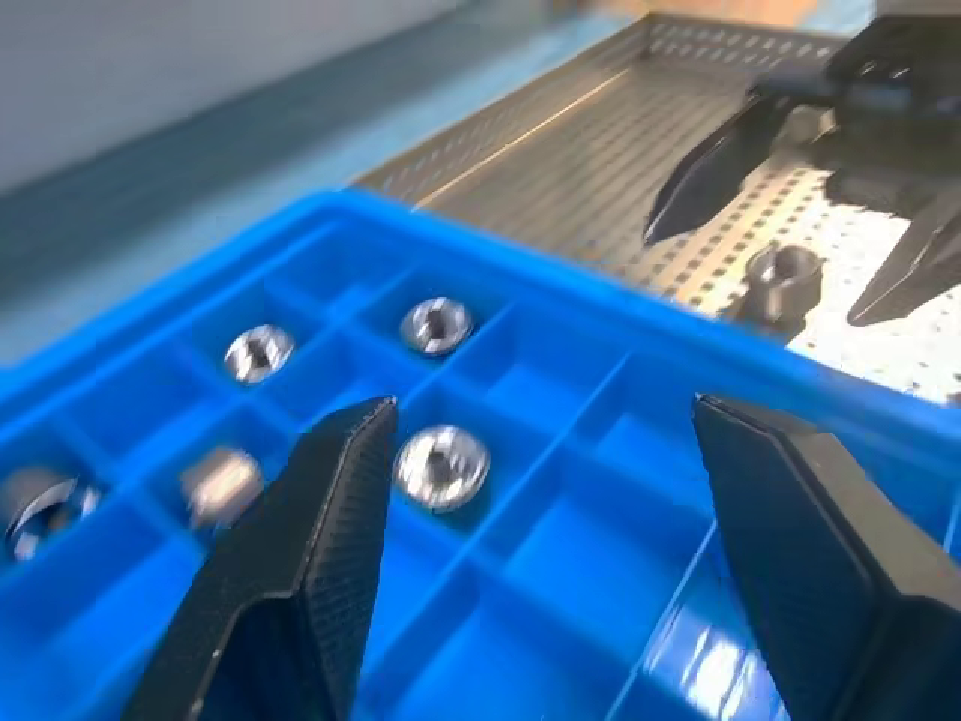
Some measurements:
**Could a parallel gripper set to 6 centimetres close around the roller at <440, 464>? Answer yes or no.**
yes

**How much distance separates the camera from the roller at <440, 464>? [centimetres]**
21

